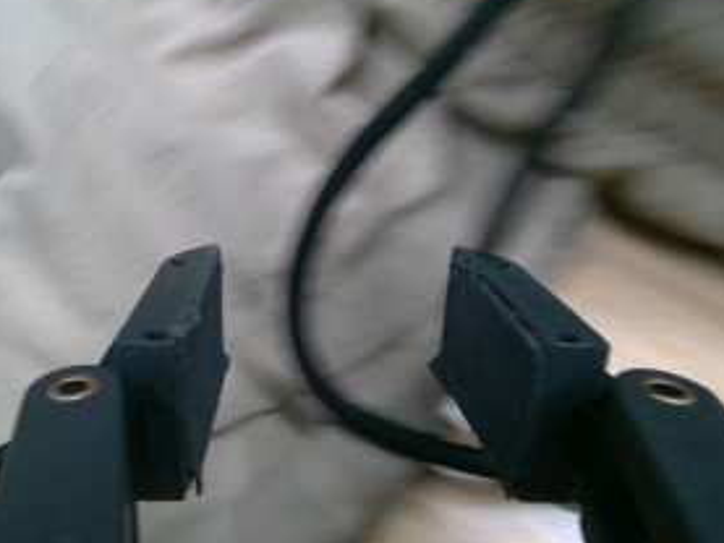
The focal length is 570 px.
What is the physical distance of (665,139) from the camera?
0.174 meters

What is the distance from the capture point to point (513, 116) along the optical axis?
0.590 ft

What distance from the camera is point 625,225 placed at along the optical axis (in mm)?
162

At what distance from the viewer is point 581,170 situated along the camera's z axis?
17.0 centimetres

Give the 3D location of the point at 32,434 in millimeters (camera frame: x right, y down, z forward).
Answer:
(-35, 17, 56)

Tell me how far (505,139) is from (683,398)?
0.124m

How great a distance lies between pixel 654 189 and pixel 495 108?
0.050m

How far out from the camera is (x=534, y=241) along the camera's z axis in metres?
0.159

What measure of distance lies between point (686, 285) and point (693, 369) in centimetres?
2.2

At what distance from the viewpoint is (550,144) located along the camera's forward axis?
17.5 cm

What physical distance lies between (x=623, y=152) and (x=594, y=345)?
11.5 centimetres

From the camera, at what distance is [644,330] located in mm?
143

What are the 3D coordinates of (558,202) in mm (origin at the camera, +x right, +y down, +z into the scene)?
(53, -19, 165)

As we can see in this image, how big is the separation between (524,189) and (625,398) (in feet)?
0.352

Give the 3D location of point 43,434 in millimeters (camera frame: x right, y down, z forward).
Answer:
(-34, 17, 56)

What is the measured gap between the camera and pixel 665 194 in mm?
164

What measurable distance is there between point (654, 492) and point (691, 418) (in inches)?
0.49

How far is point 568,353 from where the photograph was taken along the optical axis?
2.91 inches
